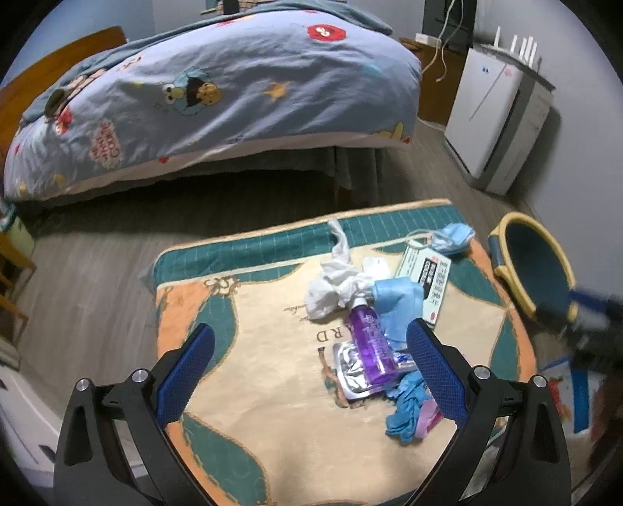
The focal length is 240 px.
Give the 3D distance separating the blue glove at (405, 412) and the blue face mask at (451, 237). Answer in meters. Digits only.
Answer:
0.249
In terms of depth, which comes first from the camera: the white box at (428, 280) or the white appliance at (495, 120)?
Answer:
white box
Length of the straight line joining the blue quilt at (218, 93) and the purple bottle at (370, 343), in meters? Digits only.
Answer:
0.522
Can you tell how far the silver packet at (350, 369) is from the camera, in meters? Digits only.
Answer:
0.240
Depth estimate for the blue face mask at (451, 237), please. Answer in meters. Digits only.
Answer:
0.312
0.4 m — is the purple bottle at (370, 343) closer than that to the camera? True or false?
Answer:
true
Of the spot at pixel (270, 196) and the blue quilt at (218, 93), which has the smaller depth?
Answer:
blue quilt at (218, 93)
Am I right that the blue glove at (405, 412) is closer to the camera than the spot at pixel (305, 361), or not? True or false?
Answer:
true
